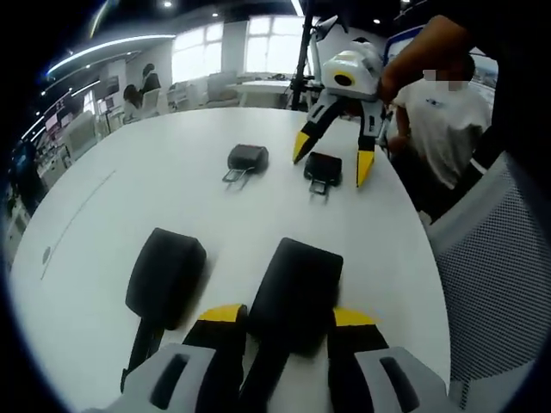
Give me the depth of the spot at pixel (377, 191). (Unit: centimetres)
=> 25.6 cm from the camera.
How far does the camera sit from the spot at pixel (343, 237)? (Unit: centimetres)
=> That's 18.8 cm.
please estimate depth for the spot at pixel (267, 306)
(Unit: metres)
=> 0.097 m or so.
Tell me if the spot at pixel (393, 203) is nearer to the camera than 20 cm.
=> nope
